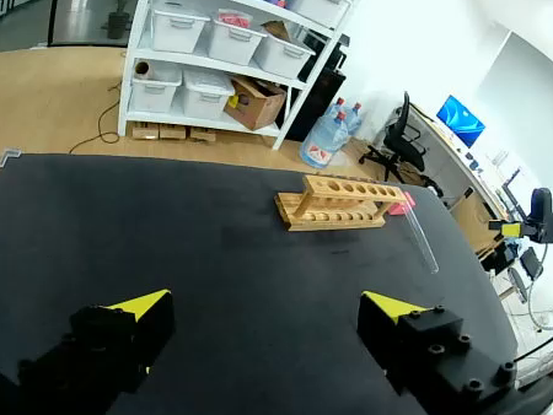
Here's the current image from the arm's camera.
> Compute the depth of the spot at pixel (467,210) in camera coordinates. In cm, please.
It's 155.8 centimetres away.
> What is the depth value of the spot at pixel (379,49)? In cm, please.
About 195.5 centimetres.
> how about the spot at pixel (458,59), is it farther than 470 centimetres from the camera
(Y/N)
N.
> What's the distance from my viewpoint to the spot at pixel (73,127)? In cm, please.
Close to 123.0 centimetres.
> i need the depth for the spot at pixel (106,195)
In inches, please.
The camera is 11.2 inches from the spot at pixel (106,195).
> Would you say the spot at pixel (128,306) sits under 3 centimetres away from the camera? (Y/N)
N.
